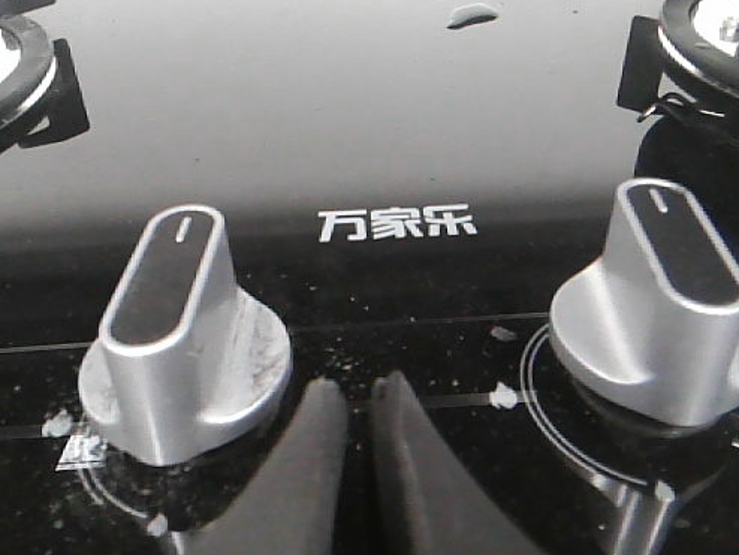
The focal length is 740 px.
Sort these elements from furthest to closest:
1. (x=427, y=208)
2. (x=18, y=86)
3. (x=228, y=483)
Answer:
(x=18, y=86) > (x=427, y=208) > (x=228, y=483)

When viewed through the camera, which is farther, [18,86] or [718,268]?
[18,86]

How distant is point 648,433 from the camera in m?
0.161

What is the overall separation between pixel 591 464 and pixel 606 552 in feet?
0.062

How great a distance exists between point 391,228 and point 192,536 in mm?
109

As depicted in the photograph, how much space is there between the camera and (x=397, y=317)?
0.627 ft

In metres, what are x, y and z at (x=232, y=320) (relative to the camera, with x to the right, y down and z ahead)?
(-0.029, 0.009, 0.155)

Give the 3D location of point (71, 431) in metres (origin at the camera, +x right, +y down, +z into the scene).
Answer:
(-0.066, 0.034, 0.166)

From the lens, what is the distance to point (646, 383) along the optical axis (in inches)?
5.66

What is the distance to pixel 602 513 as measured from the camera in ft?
0.481

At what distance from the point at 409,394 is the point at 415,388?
0.213 feet

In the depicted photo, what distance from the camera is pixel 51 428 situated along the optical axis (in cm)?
16.7

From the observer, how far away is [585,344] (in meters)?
0.154

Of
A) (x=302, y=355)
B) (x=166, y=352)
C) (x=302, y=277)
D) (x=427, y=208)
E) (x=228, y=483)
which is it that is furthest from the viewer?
(x=427, y=208)

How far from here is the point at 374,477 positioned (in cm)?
10.3

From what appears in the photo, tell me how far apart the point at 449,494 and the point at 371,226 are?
0.483ft

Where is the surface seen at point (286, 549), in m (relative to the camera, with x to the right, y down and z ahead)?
(-0.008, 0.025, 0.071)

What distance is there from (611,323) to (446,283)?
0.056m

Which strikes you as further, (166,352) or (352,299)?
(352,299)

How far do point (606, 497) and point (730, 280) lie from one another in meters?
0.048

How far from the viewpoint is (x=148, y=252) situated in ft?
0.496

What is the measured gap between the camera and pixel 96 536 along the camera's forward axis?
0.478 feet

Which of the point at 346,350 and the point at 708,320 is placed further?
the point at 346,350
